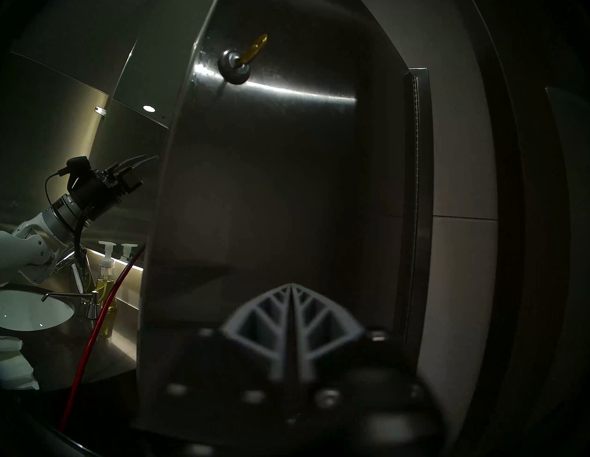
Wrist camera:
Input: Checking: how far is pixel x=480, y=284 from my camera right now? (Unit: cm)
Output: ~34.5 cm
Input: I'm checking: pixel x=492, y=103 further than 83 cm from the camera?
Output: nope
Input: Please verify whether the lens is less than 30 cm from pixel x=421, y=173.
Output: nope
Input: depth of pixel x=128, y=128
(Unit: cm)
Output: ~83.8 cm
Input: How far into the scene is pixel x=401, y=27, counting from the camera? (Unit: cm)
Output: ~43.9 cm
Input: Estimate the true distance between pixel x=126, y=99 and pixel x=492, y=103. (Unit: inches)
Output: ~49.9 in
